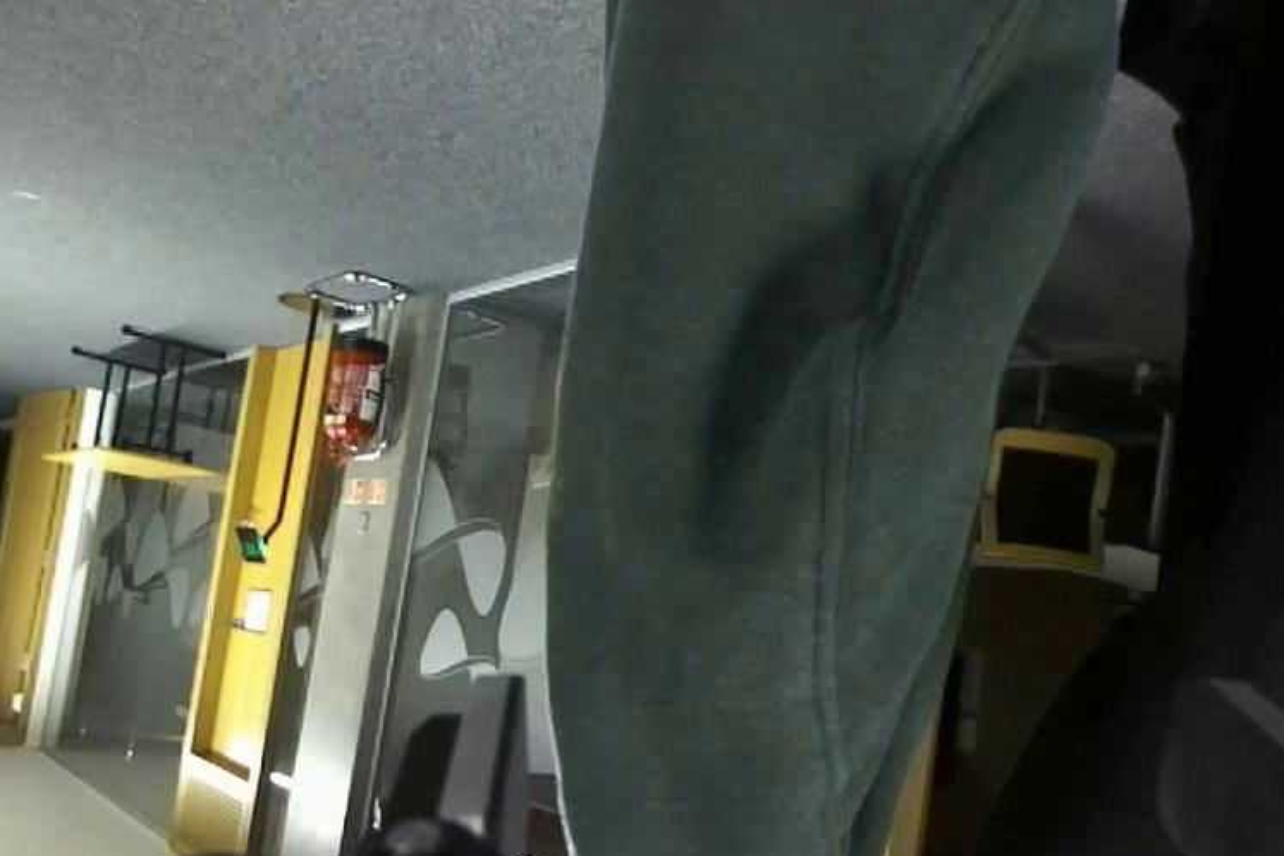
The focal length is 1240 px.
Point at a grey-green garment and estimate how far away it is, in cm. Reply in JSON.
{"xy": [858, 102], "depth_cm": 22.5}
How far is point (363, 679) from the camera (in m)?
5.079
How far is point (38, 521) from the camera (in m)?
7.007
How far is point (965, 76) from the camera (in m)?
0.229
